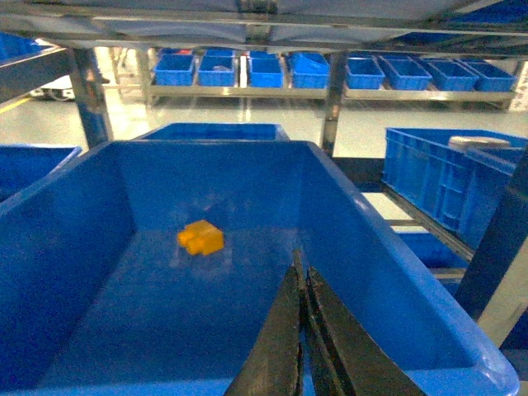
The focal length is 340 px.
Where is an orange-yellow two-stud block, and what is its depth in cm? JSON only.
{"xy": [200, 237], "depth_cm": 54.7}
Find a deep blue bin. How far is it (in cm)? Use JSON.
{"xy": [182, 131], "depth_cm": 96.2}
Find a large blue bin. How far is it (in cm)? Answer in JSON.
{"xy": [109, 308], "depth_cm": 43.9}
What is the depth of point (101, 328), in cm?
41.0
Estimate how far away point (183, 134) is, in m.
0.966
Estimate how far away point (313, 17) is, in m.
0.393
